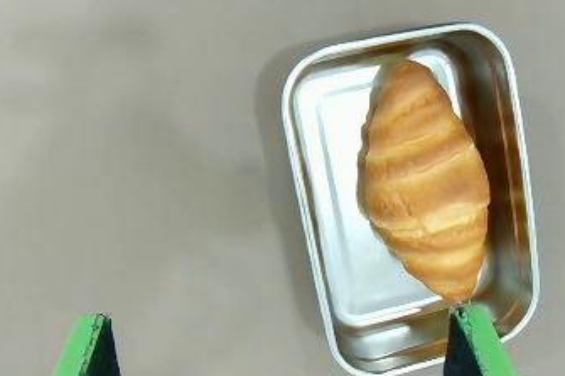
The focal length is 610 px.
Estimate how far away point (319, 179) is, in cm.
36.1
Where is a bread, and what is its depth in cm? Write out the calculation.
Position in the image: (424, 174)
Edge pixels: (425, 68), (425, 284)
Size in pixels = 284 - 68 = 216 px
Physical size ≈ 12.4 cm
Distance = focal length · physical size / size in pixels = 610 · 12.4 / 216 = 35.0 cm
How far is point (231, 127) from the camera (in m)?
0.35
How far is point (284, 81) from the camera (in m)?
0.35
